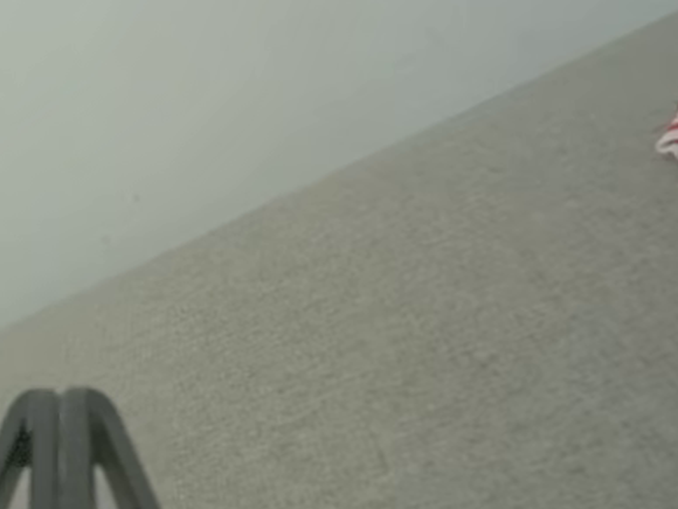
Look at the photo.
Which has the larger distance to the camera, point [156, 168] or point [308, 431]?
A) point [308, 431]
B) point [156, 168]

B) point [156, 168]

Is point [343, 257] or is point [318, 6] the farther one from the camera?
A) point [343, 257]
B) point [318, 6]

B) point [318, 6]

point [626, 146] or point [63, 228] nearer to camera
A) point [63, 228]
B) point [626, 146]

B) point [626, 146]

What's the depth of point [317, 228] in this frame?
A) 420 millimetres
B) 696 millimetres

A) 420 millimetres

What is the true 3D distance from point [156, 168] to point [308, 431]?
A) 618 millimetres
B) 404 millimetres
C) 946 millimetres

B) 404 millimetres

